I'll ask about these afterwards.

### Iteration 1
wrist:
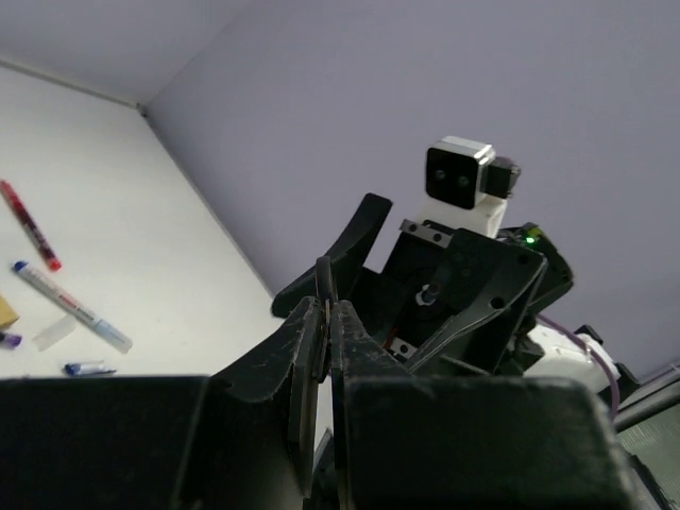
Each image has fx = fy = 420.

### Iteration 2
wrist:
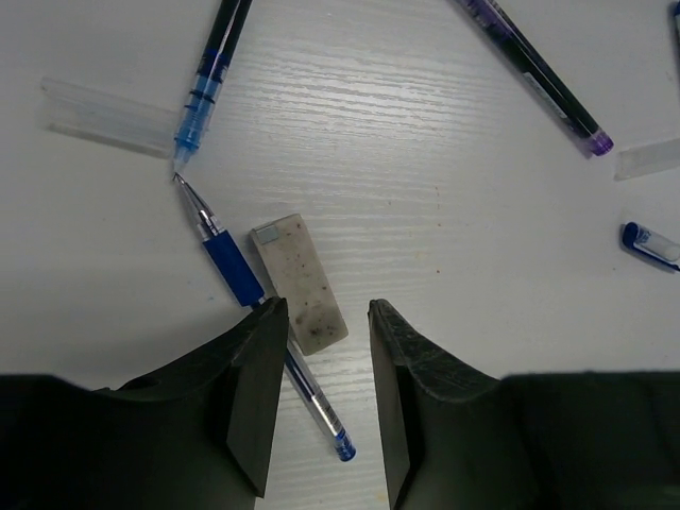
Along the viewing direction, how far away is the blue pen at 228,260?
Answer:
about 15.4 cm
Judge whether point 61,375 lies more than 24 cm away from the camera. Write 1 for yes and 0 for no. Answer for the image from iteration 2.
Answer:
0
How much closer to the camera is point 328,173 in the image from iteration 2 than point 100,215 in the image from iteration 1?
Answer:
37.8 cm
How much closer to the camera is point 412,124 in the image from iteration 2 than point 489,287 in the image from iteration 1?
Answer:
5.8 cm
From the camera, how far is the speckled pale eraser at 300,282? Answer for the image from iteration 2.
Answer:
about 16.2 cm
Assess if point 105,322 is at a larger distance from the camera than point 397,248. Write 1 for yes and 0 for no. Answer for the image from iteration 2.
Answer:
0
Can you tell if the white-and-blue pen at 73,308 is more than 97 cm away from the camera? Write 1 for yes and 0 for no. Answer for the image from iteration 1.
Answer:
0
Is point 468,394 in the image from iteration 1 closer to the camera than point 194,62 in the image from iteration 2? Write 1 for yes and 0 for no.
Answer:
1
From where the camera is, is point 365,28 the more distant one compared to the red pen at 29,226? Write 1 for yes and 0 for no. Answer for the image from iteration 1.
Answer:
1
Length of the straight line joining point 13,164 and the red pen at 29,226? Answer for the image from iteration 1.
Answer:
about 9.9 cm
